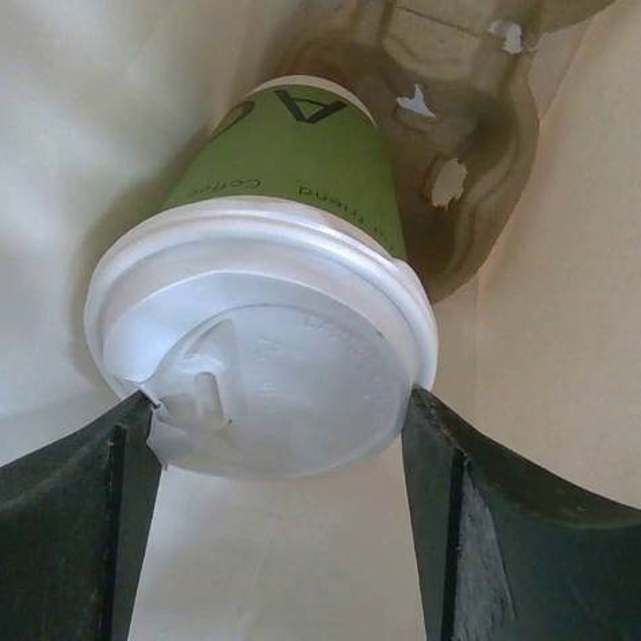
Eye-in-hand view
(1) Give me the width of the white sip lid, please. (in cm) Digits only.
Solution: 8.2
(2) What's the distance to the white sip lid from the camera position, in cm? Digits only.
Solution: 12.6
